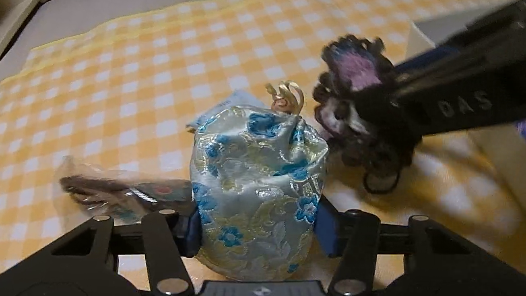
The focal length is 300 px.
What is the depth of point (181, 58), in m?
0.340
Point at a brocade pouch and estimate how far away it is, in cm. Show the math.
Position in the image: (257, 185)
Opposite edges: (192, 184), (322, 184)
Apparent size = 322 - 192 = 130 px
Real size ~ 5.4 cm
Depth = focal length * real size / apparent size = 300 * 5.4 / 130 = 12.5 cm
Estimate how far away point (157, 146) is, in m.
0.253
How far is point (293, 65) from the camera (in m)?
0.313
